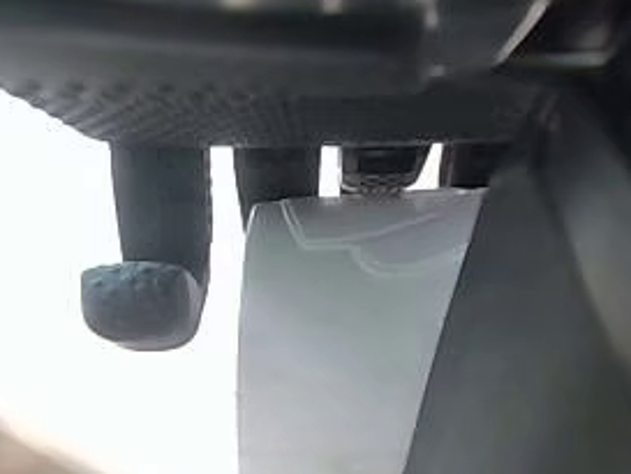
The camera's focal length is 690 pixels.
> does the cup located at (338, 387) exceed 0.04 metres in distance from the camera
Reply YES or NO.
YES
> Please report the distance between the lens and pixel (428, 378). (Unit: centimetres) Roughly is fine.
8
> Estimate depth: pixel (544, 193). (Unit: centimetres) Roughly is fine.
6
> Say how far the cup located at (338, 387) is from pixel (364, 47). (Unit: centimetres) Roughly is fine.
5
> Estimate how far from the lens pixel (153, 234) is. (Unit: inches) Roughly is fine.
5
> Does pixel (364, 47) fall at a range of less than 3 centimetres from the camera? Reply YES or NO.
NO
